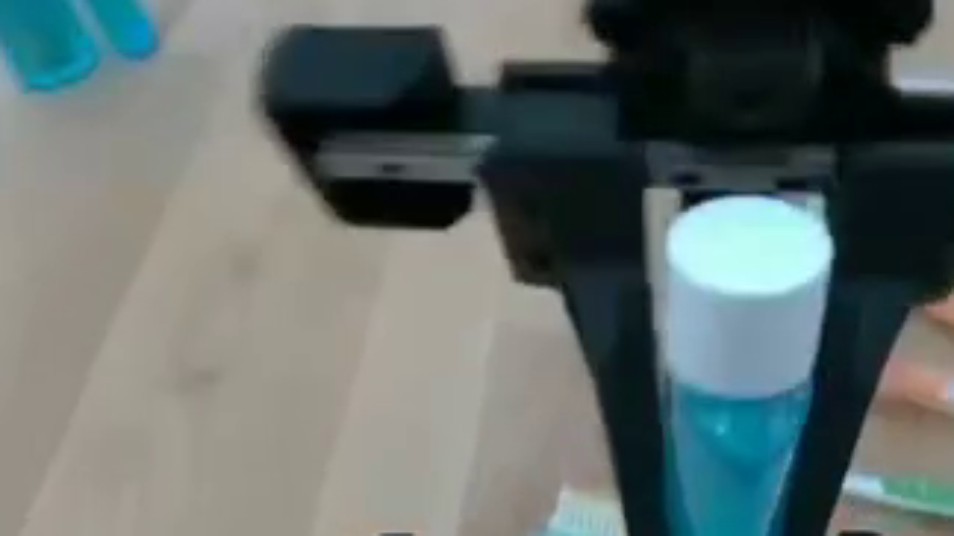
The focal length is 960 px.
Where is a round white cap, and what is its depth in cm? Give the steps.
Position in the image: (749, 245)
Edges: (745, 396), (750, 199)
Size in pixels = √((750 − 745)² + (396 − 199)²) = 197 px
Physical size ≈ 2.8 cm
Distance from the camera = focal length × physical size / size in pixels = 960 × 2.8 / 197 = 13.6 cm
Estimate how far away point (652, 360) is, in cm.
16.5
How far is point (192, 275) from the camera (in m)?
0.35
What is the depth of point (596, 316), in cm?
16.7
